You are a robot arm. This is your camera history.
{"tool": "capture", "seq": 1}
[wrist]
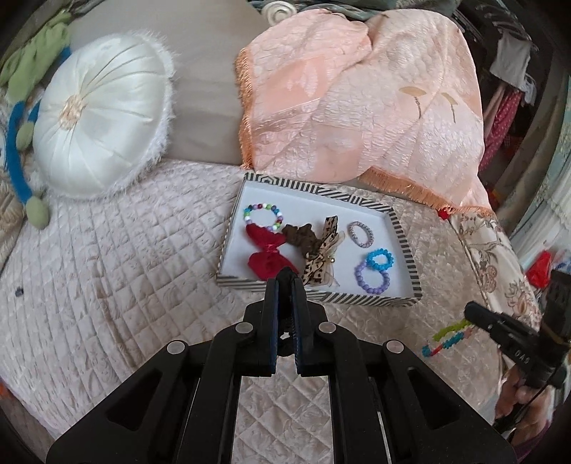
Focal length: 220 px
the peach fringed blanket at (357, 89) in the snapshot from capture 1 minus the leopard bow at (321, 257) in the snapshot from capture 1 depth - 6.4 centimeters
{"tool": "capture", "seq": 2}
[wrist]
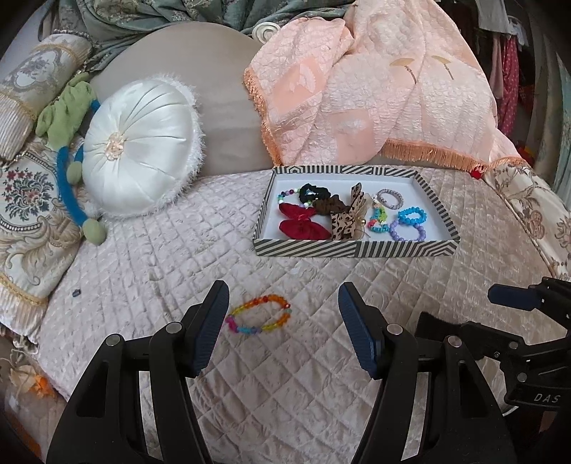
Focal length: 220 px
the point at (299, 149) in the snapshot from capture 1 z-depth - 47.0 centimeters
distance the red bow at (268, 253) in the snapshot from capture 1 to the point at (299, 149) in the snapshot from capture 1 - 27.7 centimeters
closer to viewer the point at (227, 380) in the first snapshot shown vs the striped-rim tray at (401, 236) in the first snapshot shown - the point at (227, 380) in the first snapshot shown
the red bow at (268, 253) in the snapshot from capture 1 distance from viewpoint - 31.1 centimeters
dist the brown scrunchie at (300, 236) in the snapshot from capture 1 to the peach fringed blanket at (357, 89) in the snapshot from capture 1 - 35.7 centimeters
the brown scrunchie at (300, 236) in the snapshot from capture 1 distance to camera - 35.6 centimeters
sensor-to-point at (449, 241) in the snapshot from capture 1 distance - 50.7 centimeters
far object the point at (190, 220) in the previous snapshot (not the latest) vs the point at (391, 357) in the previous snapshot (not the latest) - the point at (190, 220) in the previous snapshot (not the latest)
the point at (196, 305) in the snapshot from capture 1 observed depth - 26.6 centimeters
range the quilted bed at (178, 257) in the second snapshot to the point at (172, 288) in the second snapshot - 6.6 centimeters
